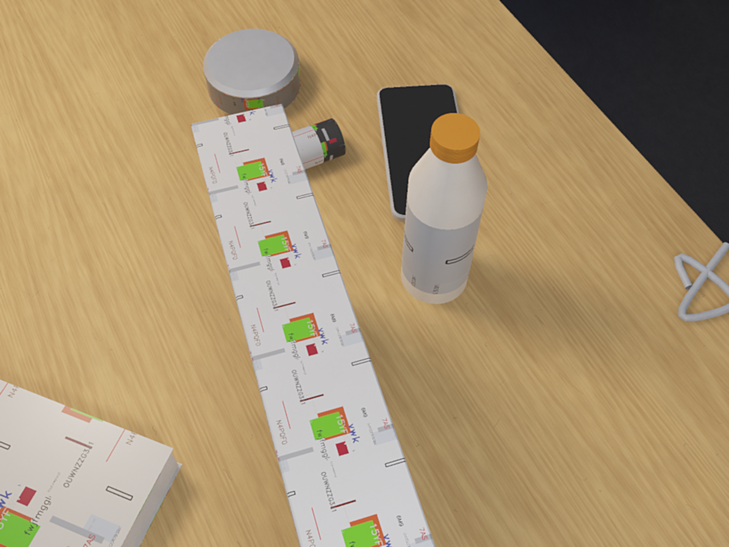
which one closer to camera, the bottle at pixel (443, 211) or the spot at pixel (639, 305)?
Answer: The bottle at pixel (443, 211)
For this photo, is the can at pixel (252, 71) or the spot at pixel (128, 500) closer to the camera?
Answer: The spot at pixel (128, 500)
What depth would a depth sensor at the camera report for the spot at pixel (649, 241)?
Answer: Approximately 66.1 centimetres
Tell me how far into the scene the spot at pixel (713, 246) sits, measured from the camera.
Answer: Approximately 65.9 centimetres
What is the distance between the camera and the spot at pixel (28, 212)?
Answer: Approximately 67.2 centimetres
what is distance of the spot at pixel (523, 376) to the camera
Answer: Approximately 59.7 centimetres
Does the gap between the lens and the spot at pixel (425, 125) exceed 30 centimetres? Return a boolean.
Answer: True
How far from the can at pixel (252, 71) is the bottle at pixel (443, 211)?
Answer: Approximately 27.2 centimetres
